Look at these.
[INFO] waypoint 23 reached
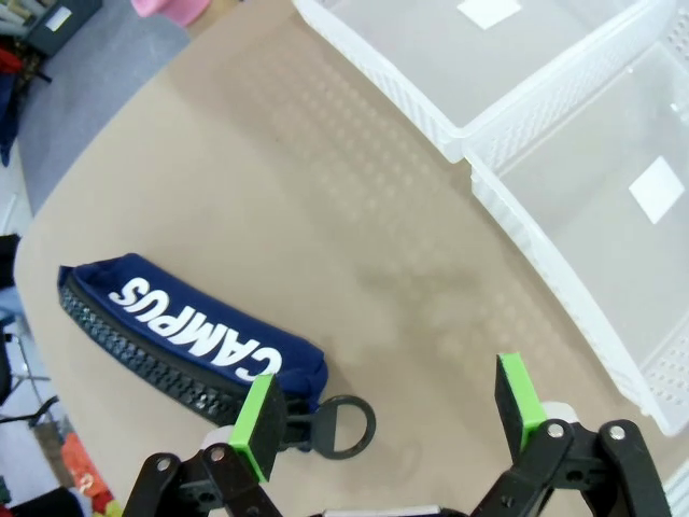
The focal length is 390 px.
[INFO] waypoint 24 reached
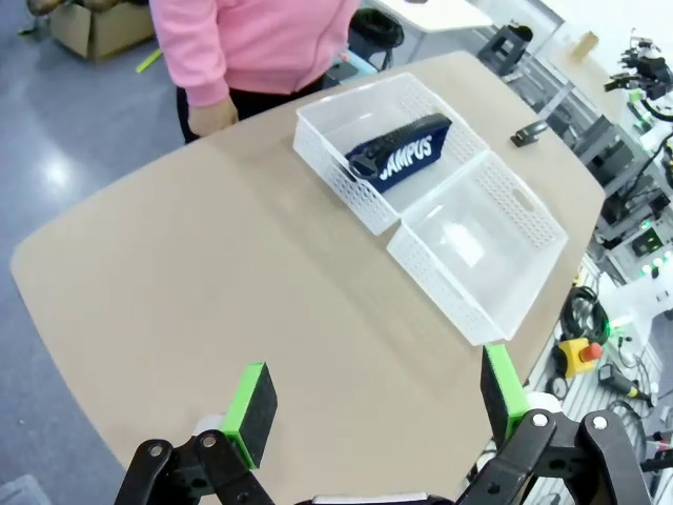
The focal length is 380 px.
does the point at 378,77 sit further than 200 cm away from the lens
no
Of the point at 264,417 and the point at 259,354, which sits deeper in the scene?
the point at 259,354
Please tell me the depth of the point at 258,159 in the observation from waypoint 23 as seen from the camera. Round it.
about 30 cm
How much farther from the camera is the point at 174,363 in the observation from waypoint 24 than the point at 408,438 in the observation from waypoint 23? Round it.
12 cm
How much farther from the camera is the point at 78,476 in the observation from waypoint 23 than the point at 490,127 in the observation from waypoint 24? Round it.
32 cm
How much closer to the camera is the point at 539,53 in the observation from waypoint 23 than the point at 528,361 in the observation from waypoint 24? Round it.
28 cm
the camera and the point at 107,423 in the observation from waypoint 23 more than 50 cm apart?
no
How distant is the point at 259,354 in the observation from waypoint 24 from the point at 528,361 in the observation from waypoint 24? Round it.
about 41 cm
